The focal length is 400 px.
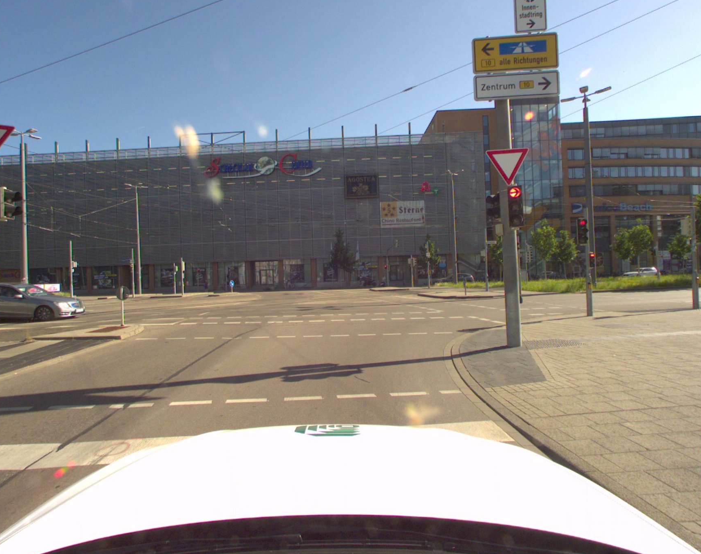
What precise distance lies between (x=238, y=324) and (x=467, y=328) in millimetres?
6861

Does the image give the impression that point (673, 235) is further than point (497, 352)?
Yes

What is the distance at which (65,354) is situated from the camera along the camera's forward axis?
7.51 m

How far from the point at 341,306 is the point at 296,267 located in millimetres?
45165

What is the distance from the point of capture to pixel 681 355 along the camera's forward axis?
6.68 m

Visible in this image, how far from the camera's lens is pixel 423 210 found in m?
62.8

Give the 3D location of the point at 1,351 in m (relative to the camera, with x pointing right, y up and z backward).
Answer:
(-7.34, -1.53, -7.79)

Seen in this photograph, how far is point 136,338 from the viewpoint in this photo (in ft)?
31.3

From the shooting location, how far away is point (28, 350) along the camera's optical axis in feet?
25.9

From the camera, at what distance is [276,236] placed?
62.4 m

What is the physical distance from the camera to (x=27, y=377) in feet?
18.8

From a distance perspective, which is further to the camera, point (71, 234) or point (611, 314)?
point (71, 234)

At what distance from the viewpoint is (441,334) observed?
1034 cm

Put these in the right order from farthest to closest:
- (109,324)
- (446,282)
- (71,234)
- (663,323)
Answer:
(71,234)
(446,282)
(109,324)
(663,323)

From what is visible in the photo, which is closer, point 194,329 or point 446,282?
point 194,329

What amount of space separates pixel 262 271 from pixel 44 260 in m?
35.8

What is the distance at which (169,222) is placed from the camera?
6216cm

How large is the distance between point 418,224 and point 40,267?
62.0m

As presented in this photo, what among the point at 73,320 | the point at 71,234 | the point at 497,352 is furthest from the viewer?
the point at 71,234

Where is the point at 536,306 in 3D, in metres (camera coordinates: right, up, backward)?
(7.70, -1.20, -17.24)

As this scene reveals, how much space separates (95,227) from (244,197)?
2534 centimetres

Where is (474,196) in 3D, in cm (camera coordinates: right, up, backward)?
(1904, 1230, -6305)

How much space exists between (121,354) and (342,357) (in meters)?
4.37
